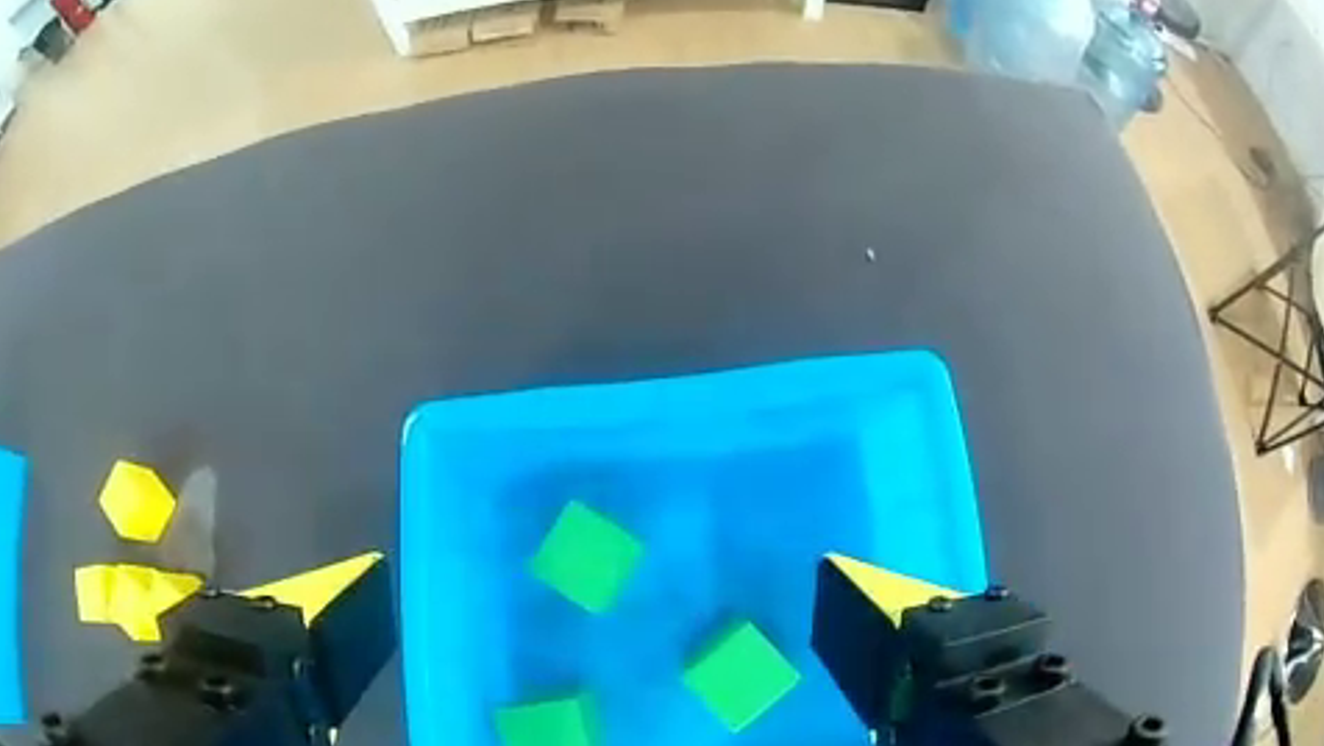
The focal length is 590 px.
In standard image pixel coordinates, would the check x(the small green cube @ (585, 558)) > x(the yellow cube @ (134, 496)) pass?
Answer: Yes
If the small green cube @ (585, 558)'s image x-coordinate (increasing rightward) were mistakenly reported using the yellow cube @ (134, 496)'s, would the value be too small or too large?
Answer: Too small
